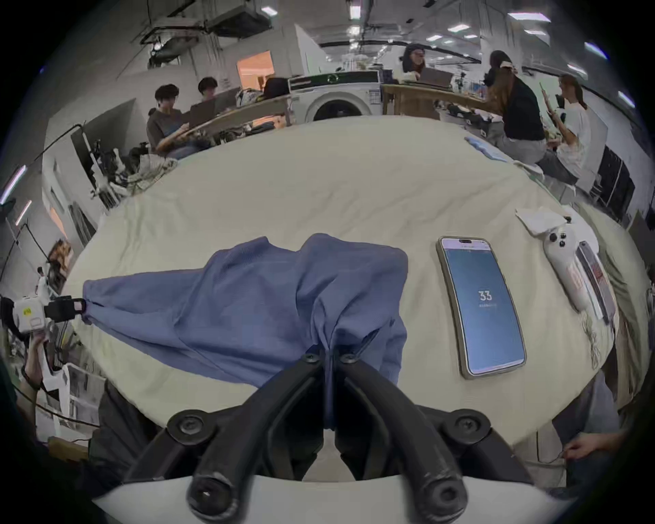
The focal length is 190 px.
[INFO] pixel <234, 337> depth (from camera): 13.8 centimeters
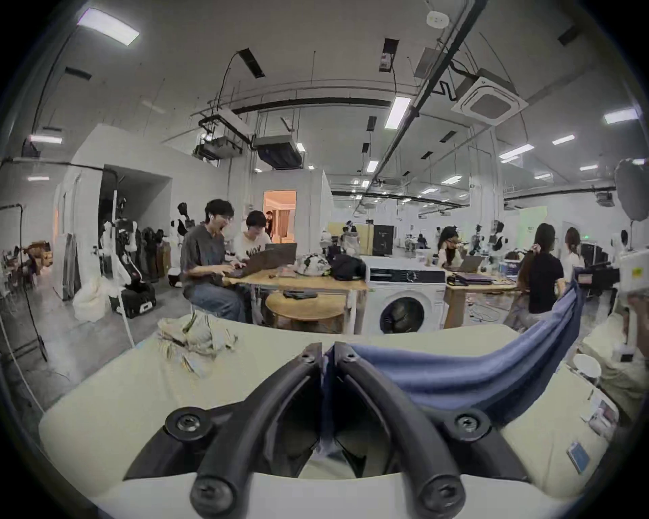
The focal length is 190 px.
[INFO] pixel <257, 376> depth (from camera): 55.6 centimeters
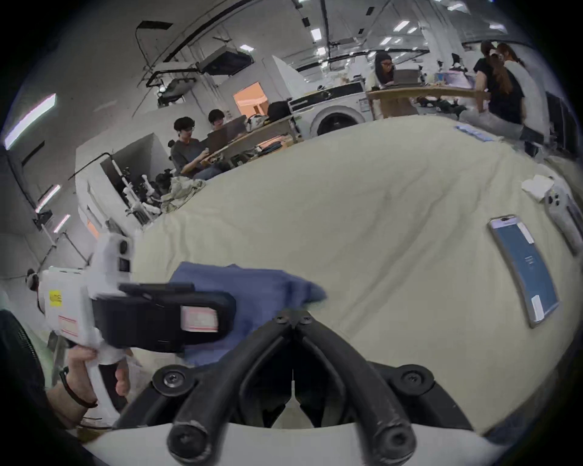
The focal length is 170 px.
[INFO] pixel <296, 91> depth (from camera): 513.9 centimeters
